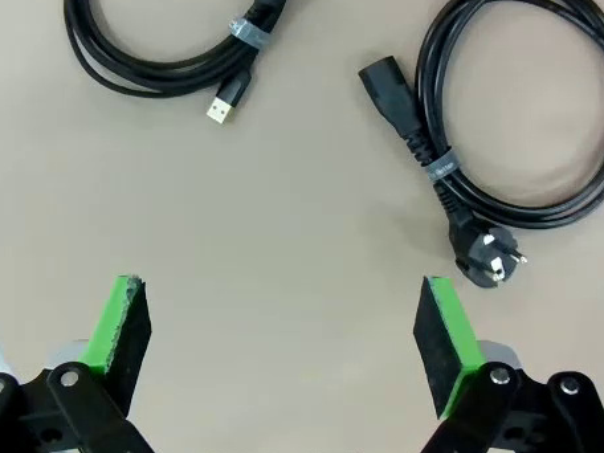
Find the depth of the spot at 98,306. Use cm. No need to be exact.
=> 32 cm
the depth at the spot at 506,9? Use cm. No need to be exact.
=> 25 cm
Could you estimate how far the spot at 17,166 is from the camera? Use cm. No need to be exact.
=> 30 cm
Depth check: which is nearer the camera, the spot at 232,69 or the spot at 243,388?
=> The spot at 232,69
From where this photo was taken, how far away is the spot at 363,281? Use cm. No need to be exact.
=> 31 cm
Using depth, how far is the spot at 243,388 from the spot at 232,69? Use cm. No need to be exact.
=> 22 cm
how far away is the spot at 191,364 from the camera in this shot
Use cm. No need to be exact.
=> 33 cm
